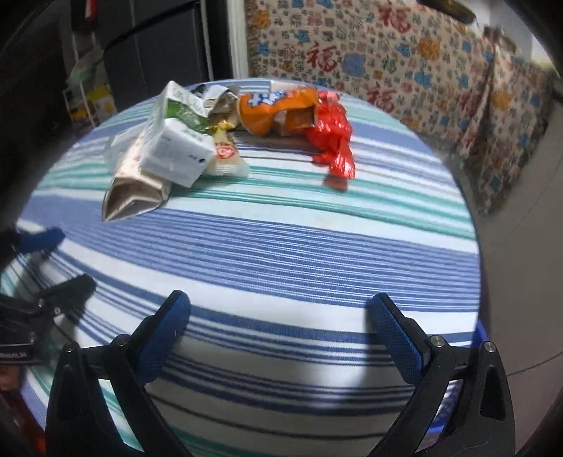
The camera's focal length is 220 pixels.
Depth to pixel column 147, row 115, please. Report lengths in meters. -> 0.302 meters or so.
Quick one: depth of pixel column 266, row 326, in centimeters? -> Estimated at 10.5 centimeters.
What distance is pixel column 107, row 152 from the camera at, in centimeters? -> Estimated at 17.7 centimeters.
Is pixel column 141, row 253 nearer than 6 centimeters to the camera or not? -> no
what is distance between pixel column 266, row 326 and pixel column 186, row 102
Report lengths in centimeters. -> About 19.7 centimeters apart.
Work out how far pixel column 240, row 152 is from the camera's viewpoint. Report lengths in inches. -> 7.9 inches from the camera.
